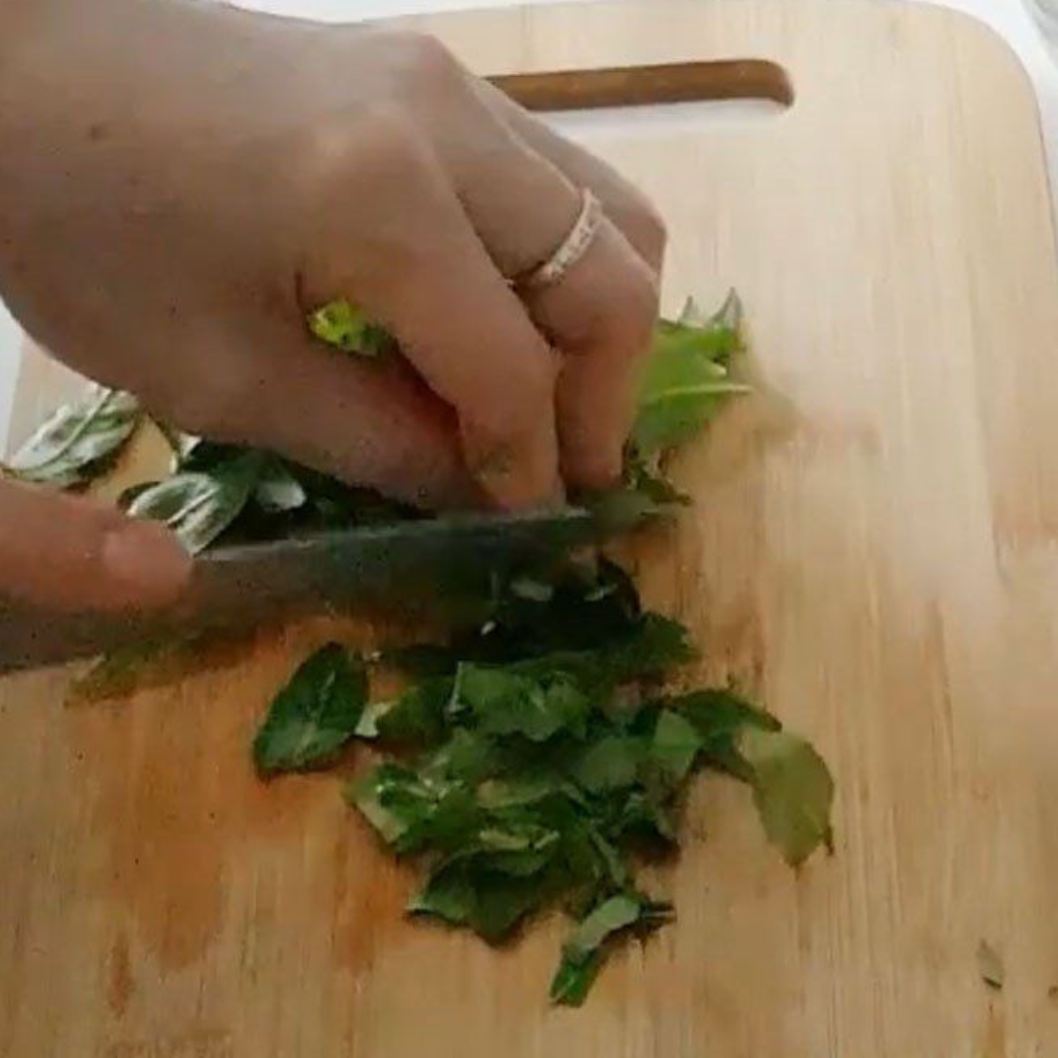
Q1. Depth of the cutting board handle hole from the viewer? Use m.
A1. Close to 0.868 metres.

